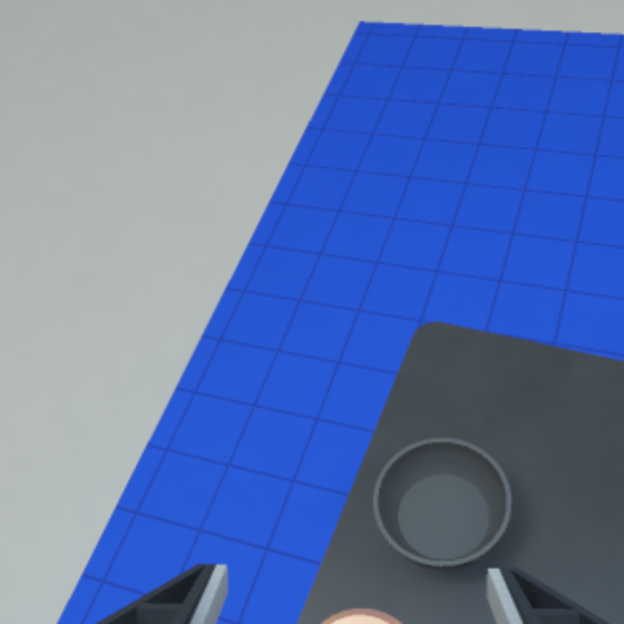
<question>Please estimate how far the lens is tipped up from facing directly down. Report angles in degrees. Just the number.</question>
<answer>39</answer>
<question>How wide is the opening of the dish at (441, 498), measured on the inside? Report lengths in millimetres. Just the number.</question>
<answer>76</answer>
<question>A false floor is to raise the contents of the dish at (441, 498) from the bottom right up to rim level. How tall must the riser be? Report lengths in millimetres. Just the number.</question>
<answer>26</answer>
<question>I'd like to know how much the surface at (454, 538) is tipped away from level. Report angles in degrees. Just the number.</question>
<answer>0</answer>
